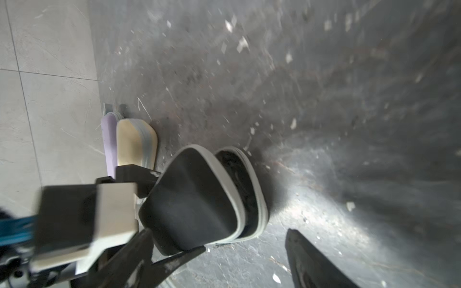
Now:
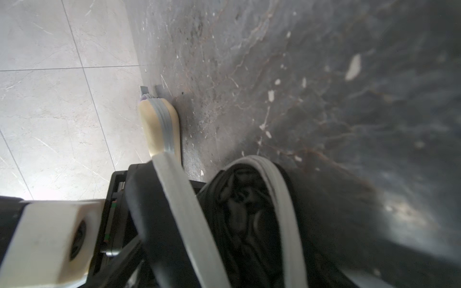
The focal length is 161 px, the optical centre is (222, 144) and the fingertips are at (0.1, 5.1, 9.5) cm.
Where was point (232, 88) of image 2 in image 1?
[223, 122]
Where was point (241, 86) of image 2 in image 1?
[231, 122]
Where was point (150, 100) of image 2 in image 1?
[130, 120]
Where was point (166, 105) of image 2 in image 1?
[148, 127]
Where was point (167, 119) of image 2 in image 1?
[148, 139]
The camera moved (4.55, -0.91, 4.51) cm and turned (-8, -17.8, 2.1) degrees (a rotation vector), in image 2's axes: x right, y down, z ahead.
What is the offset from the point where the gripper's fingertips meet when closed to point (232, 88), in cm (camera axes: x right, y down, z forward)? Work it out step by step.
In image 1: (223, 122)
Lens distortion: small
With the camera's turn undone = (223, 122) rotated by (8, 17.8, -2.1) degrees = (274, 96)
Shift in x = 274 − 232 = 42 px
Pixels from centre = 274 − 222 = 52 px
Depth = (focal length × move right − pixels from centre × move ahead) / shift = (161 × 4.55 − 52 × 4.51) / 42 = (732.55 − 234.52) / 42 = 498.03 / 42 = 11.9 cm
Right of the camera ≈ 0.8 cm
Down from the camera ≈ -3.8 cm
Offset = (right, down, depth) − fingertips = (0.8, -3.8, 11.9) − (0.1, 5.1, 9.5) = (0.7, -8.9, 2.4) cm
Between the fingers? no
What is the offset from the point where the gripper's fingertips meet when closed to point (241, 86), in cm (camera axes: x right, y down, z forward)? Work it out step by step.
In image 1: (231, 122)
Lens distortion: small
With the camera's turn undone = (231, 122) rotated by (8, 17.8, -2.1) degrees = (284, 95)
Shift in x = 284 − 241 = 43 px
Pixels from centre = 284 − 222 = 62 px
Depth = (focal length × move right − pixels from centre × move ahead) / shift = (161 × 4.55 − 62 × 4.51) / 43 = (732.55 − 279.62) / 43 = 452.93 / 43 = 10.5 cm
Right of the camera ≈ 1.3 cm
Down from the camera ≈ -3.5 cm
Offset = (right, down, depth) − fingertips = (1.3, -3.5, 10.5) − (0.1, 5.1, 9.5) = (1.2, -8.6, 1.0) cm
Between the fingers? no
